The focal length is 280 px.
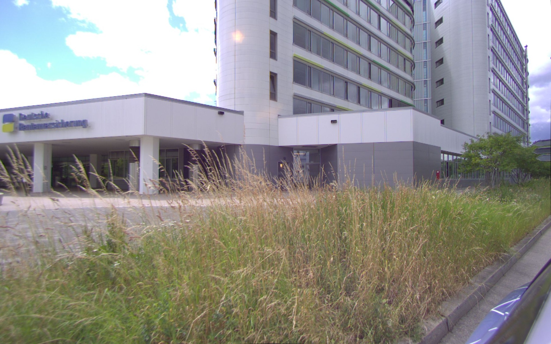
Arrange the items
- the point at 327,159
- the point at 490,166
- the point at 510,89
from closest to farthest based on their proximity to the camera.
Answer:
the point at 490,166, the point at 327,159, the point at 510,89

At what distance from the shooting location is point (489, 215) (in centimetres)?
499

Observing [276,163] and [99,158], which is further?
[99,158]

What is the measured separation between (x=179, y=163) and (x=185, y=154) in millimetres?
915

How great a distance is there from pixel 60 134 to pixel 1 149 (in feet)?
42.7

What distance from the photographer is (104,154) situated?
105 feet

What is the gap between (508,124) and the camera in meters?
51.1

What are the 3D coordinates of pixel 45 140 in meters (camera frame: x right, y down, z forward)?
(-15.48, -1.90, 19.52)

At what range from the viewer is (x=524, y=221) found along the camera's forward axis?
592 cm

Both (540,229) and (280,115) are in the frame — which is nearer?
(540,229)

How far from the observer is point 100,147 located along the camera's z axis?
24620 mm

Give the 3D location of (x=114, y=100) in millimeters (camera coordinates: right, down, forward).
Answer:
(-9833, -4095, 17745)

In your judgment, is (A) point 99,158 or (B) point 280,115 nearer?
(B) point 280,115

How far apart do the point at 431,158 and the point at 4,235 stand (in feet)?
79.0

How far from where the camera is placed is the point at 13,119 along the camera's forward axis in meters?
20.1

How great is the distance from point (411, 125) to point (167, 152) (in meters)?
20.5

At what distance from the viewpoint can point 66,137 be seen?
18.9 meters

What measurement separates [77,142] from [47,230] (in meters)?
18.3

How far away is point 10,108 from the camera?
20721 mm

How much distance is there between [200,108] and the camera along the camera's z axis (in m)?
19.4

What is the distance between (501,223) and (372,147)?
632 inches

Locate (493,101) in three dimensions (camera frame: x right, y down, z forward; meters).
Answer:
(33.68, -9.79, 43.33)

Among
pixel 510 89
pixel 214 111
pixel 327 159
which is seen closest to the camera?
pixel 214 111
